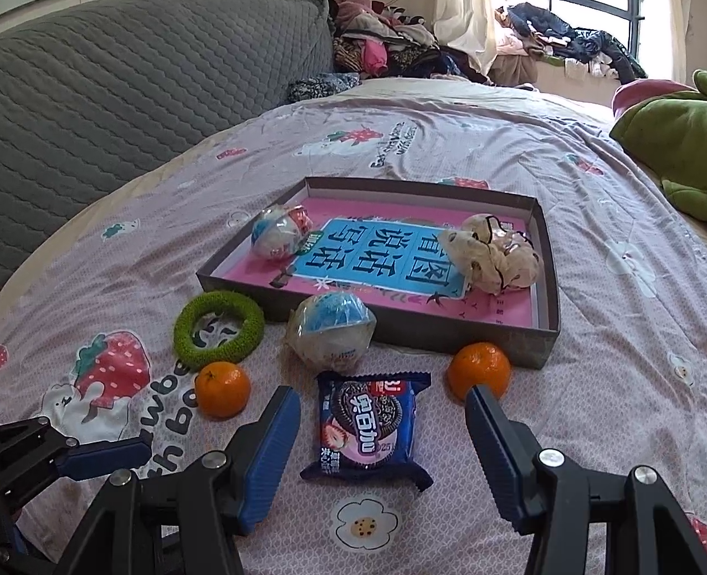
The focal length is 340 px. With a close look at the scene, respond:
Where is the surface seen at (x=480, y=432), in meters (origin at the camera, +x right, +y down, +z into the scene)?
(0.040, 0.046, 0.097)

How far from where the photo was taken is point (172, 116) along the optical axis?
78.5cm

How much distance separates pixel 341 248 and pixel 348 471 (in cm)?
23.6

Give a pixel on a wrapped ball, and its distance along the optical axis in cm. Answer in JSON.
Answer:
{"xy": [331, 329], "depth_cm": 18.7}

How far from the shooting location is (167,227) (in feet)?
1.461

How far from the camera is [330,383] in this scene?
0.193 meters

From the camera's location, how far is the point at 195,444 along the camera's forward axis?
19.1cm

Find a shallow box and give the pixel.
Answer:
(545, 271)

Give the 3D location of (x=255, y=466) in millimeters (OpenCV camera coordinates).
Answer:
(-26, 45, 76)

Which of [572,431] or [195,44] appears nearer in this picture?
[572,431]

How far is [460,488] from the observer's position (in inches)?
6.05

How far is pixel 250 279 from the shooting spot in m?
0.323

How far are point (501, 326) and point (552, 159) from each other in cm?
47.4

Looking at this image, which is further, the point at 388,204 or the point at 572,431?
the point at 388,204

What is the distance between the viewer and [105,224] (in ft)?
1.575

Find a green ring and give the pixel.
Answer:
[218,329]

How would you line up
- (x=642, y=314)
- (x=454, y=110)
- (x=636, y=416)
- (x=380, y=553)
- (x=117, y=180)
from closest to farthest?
(x=380, y=553) < (x=636, y=416) < (x=642, y=314) < (x=117, y=180) < (x=454, y=110)

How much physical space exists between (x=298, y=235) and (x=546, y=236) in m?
0.239

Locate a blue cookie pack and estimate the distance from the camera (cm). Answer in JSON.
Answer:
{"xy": [367, 423], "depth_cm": 16.9}

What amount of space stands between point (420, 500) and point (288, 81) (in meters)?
1.511

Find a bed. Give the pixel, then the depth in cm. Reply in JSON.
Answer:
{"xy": [636, 315], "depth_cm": 22.1}

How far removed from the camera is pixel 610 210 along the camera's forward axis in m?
0.365
